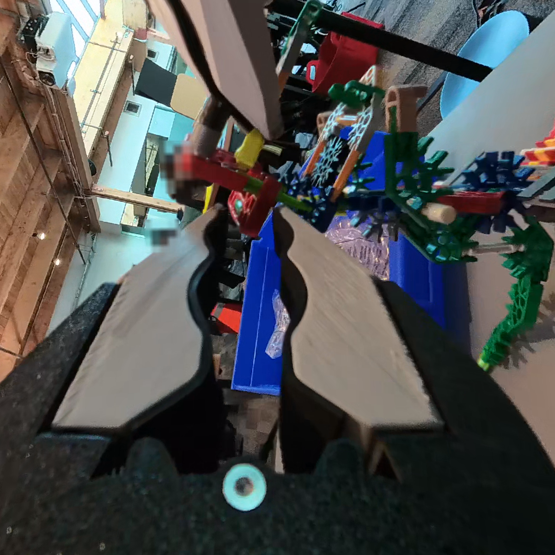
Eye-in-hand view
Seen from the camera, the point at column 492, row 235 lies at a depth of 25.9 cm.
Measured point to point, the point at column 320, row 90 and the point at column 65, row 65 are 313.8 cm apart.
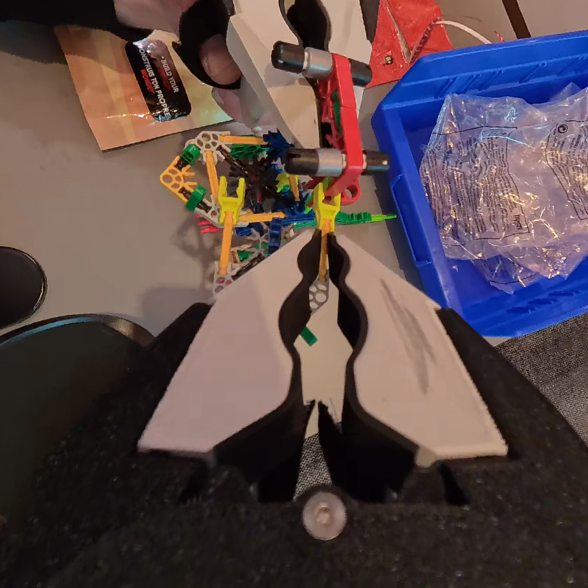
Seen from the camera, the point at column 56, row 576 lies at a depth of 5.4 cm.
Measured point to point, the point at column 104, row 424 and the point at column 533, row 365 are 137.2 cm apart.
